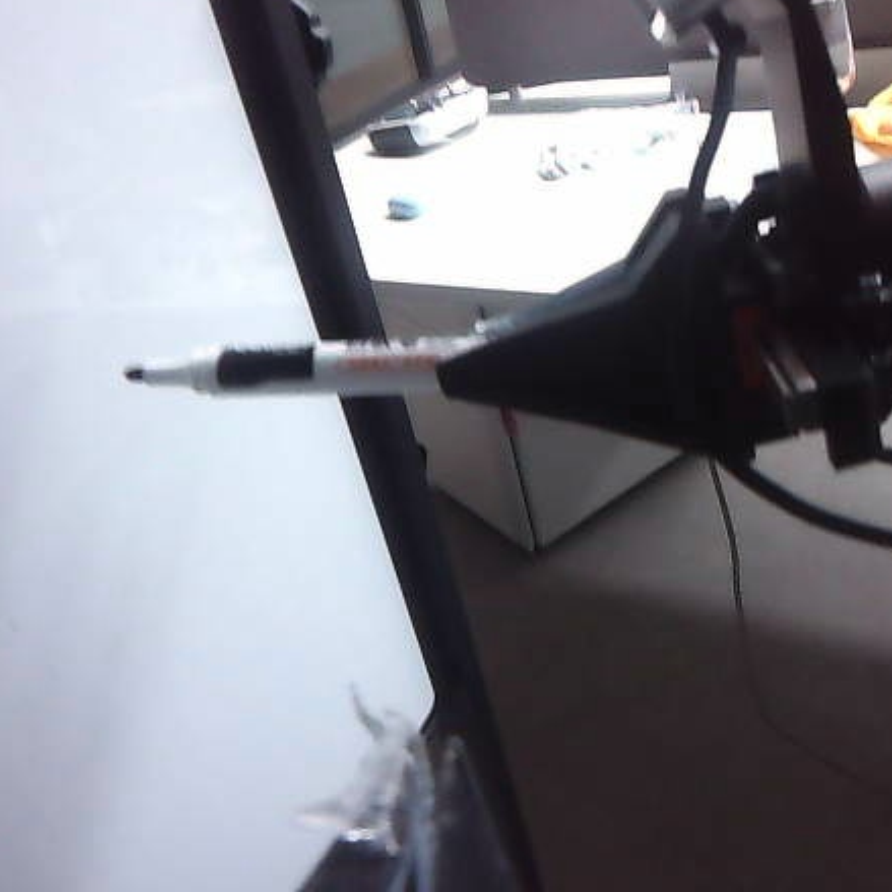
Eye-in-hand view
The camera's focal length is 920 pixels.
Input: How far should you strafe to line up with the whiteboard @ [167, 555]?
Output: Roughly 145 millimeters left for the whiteboard @ [167, 555].
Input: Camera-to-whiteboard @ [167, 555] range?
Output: Somewhere near 403 millimeters.
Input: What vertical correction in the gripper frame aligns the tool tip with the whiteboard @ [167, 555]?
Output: Go 173 millimeters down.
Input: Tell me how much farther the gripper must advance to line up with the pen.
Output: The pen: 168 millimeters.
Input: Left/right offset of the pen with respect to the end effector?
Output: About 45 millimeters left.
